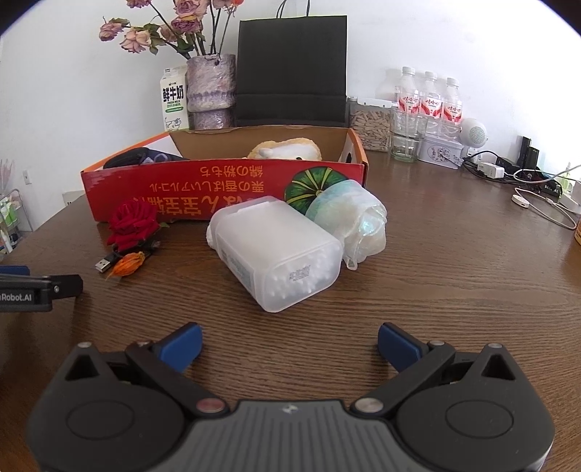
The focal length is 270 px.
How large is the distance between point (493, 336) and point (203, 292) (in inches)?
8.56

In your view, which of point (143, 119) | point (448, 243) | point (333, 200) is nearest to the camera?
point (333, 200)

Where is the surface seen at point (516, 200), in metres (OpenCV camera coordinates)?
(0.439, -0.120, 0.379)

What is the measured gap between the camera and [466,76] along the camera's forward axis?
0.481 metres

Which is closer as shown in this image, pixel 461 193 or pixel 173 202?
pixel 173 202

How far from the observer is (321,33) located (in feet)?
1.410

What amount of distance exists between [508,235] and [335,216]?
0.273m

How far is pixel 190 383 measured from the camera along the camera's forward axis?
64 millimetres

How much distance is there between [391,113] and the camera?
511 millimetres

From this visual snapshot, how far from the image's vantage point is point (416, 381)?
65 mm

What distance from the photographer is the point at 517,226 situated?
0.978 feet

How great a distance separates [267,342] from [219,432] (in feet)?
0.366

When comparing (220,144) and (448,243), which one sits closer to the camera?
(448,243)

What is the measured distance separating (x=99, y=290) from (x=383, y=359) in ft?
0.736

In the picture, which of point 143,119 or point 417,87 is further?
point 143,119

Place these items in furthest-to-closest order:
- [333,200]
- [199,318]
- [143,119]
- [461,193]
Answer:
1. [143,119]
2. [461,193]
3. [333,200]
4. [199,318]

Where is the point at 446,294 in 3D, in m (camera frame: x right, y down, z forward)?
(0.122, 0.026, 0.188)

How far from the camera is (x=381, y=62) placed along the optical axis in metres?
0.525

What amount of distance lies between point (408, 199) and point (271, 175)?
212mm

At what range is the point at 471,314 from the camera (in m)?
0.169

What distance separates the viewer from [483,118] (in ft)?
1.755

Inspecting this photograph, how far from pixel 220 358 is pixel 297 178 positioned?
0.156 m

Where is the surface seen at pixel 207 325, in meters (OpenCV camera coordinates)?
(-0.054, 0.041, 0.165)
